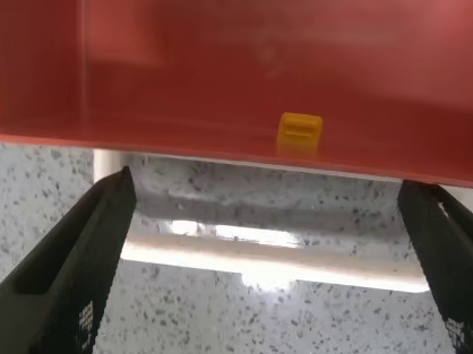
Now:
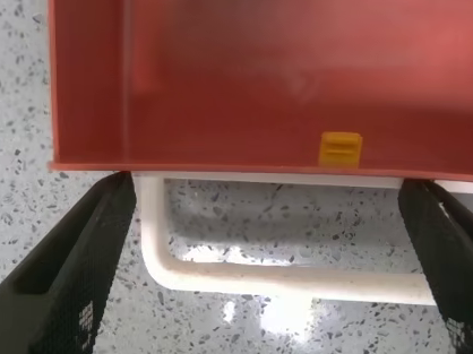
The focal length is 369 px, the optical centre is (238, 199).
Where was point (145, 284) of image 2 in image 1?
hidden
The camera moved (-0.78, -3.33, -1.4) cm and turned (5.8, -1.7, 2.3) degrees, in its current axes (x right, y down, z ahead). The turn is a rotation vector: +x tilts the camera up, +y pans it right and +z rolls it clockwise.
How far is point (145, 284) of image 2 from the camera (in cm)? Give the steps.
In image 1: hidden, so can't triangulate
Estimated depth ≈ 19.4 cm
